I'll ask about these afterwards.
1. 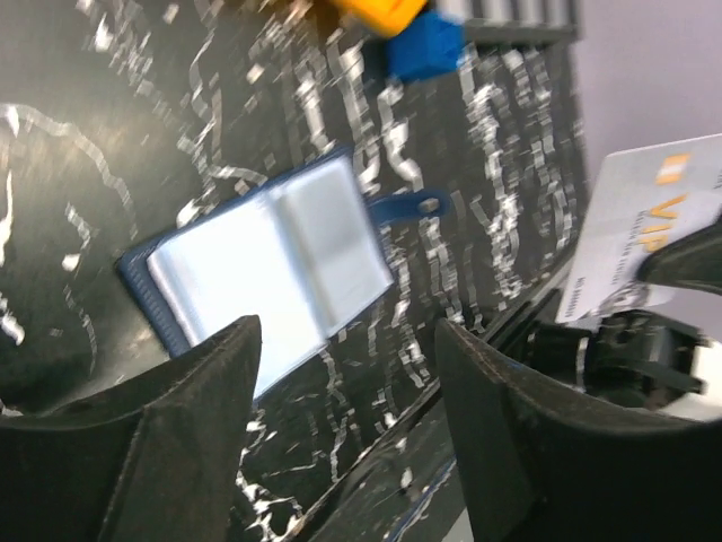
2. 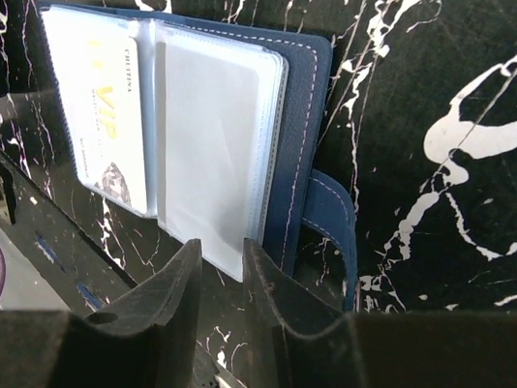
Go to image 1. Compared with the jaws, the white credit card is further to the right in the image.
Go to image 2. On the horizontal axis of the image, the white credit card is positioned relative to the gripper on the left.
